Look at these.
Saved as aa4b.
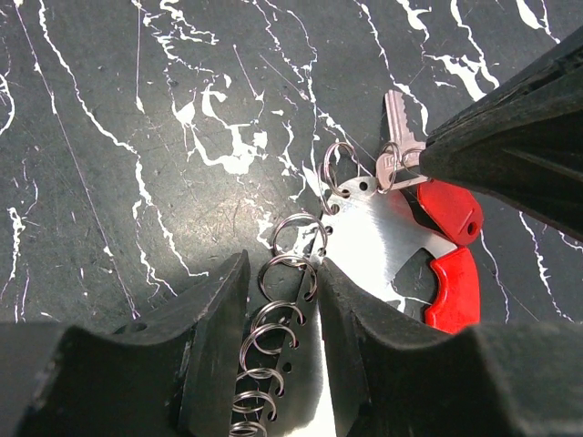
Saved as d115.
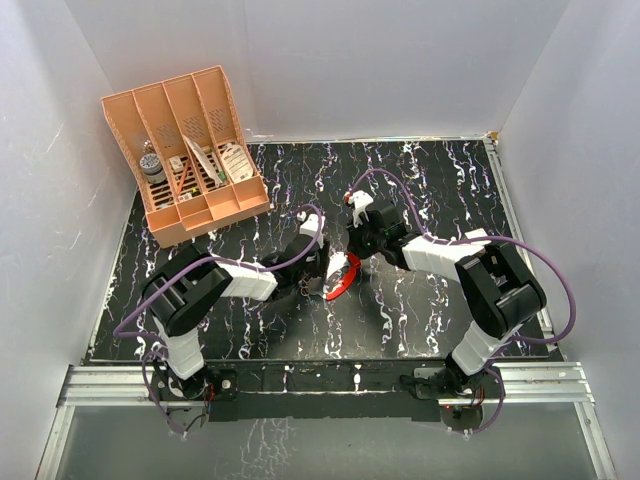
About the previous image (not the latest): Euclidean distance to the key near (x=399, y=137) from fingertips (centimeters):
8.4
